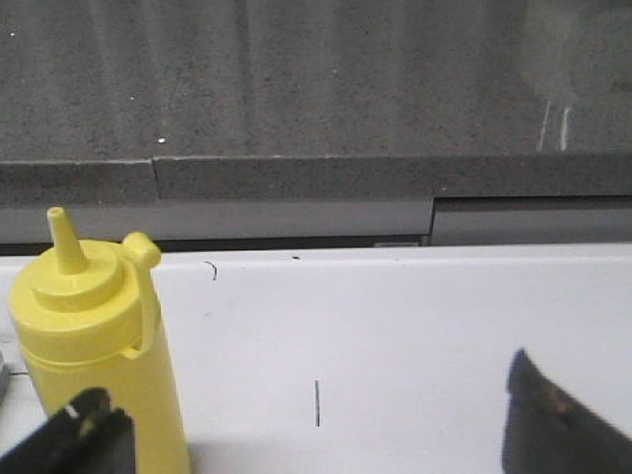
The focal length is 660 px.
How far away from the viewer does the spot at (368, 347) sit? [cm] No need to be exact. 48
Does the spot at (29, 320) fall at a range of less than 50 centimeters from the camera? Write 1 for yes and 0 for no. 1
So how far away from us is the spot at (84, 194) in this picture? [cm] No need to be exact. 52
Give an estimate of the distance between the spot at (84, 194) and the spot at (368, 347). [cm] No need to be exact. 25
